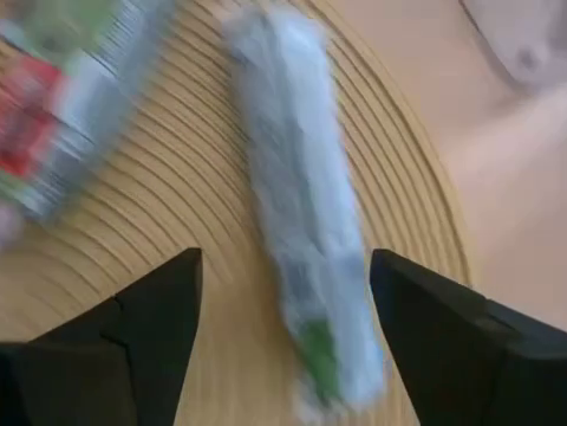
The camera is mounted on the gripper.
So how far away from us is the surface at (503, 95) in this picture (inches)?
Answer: about 7.4 inches
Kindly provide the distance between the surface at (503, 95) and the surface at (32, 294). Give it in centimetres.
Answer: about 20.8 centimetres
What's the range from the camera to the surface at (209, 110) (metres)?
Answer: about 0.131 metres
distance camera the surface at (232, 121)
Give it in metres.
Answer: about 0.132 metres
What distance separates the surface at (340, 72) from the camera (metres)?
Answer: about 0.154 metres
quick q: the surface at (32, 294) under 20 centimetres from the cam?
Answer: yes
